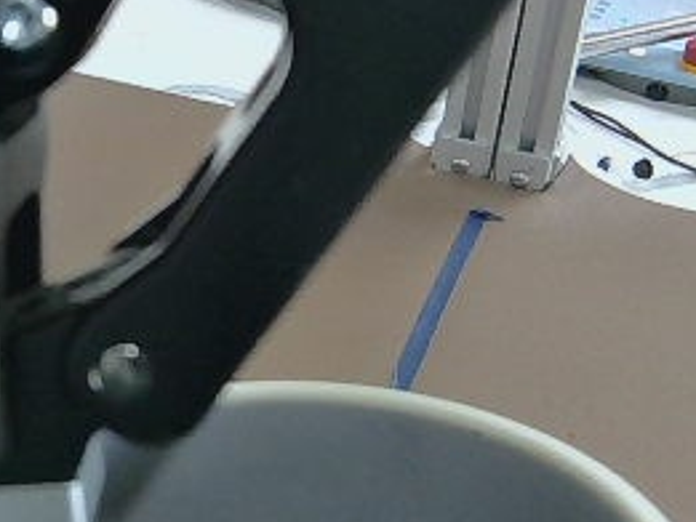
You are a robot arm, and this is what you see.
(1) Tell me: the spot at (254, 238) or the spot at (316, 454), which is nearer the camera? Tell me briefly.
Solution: The spot at (254, 238), I think.
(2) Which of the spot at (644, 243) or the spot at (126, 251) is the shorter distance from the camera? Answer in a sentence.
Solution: The spot at (126, 251) is nearer.
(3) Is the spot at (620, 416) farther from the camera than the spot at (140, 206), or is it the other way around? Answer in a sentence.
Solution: The spot at (140, 206) sits farther back.
